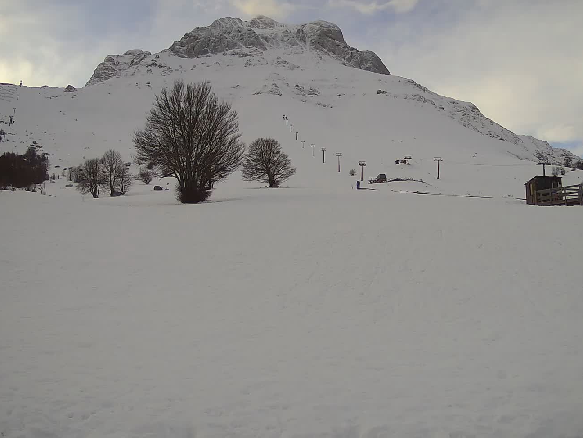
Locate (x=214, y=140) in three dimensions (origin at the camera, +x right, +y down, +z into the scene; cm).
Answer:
(-575, -602, 3305)

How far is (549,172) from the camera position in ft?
247

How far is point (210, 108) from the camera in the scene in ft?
110

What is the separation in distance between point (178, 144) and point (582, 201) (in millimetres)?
31192

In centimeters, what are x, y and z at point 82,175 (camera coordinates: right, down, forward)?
(-2630, -558, 5640)

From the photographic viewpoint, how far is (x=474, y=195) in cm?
5018

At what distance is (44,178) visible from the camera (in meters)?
70.1

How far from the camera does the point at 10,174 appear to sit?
128ft

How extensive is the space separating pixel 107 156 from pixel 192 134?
36.0 meters

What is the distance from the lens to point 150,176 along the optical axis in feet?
243

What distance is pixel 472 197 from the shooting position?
42.8m

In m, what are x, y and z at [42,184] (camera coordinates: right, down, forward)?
(-31.59, -4.48, 57.38)

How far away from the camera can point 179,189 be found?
34.2 m

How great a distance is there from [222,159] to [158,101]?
709 cm

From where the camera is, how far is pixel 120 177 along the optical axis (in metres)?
58.1
